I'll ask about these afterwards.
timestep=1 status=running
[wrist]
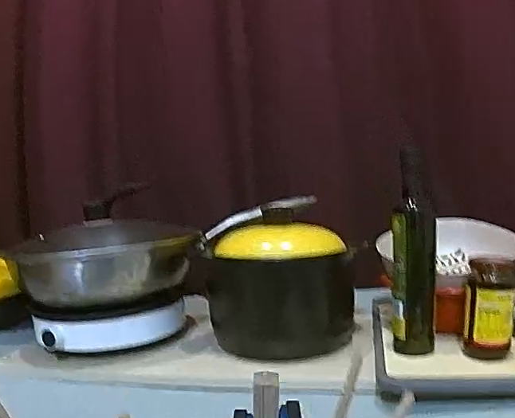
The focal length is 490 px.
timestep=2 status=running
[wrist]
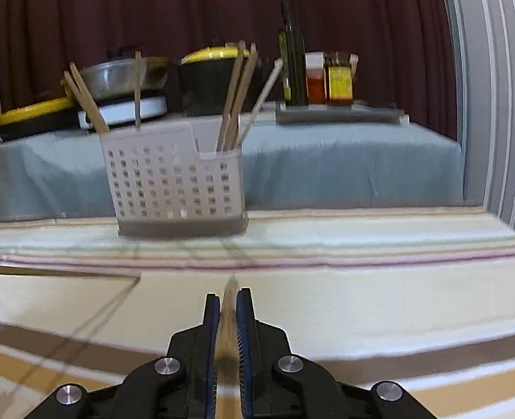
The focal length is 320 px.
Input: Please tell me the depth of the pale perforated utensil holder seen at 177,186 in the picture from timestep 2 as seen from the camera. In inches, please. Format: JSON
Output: {"answer_in": 15.4}
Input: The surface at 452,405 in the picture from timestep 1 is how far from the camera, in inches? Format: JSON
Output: {"answer_in": 19.6}
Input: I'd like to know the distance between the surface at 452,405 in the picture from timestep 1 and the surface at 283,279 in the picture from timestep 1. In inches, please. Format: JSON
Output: {"answer_in": 10.5}
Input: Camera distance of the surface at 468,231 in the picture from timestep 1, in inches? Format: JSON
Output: {"answer_in": 31.8}
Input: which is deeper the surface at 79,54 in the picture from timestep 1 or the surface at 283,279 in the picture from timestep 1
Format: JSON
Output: {"answer": "surface at 79,54 in the picture from timestep 1"}
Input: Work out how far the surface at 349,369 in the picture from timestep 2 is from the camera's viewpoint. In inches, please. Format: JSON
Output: {"answer_in": 7.5}
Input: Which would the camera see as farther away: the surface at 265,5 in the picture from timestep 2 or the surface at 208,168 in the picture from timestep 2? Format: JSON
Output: {"answer": "surface at 265,5 in the picture from timestep 2"}
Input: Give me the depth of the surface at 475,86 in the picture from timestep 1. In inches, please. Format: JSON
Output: {"answer_in": 35.3}
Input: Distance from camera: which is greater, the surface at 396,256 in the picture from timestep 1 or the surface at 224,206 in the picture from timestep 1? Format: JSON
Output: {"answer": "surface at 224,206 in the picture from timestep 1"}
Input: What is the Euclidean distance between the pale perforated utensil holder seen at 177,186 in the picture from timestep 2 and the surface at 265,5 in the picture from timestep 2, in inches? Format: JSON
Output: {"answer_in": 35.2}
